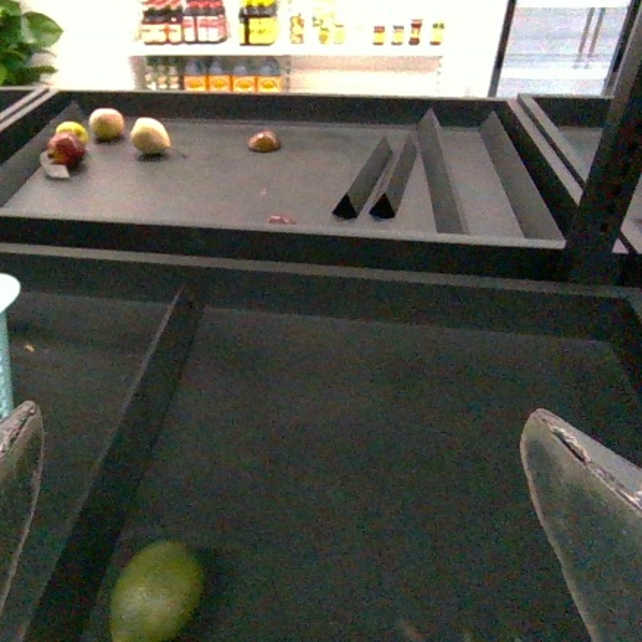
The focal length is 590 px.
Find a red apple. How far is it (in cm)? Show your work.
Location: (65, 149)
Edge pixels: (52, 136), (78, 162)
Apparent size = √((78 − 52)² + (162 − 136)²) = 37 px
Physical size ≈ 8.2 cm
Depth = focal length × physical size / apparent size = 590 × 8.2 / 37 = 130.8 cm
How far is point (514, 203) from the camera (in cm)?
107.0
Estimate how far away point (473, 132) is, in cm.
142.5
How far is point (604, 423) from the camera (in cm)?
63.8
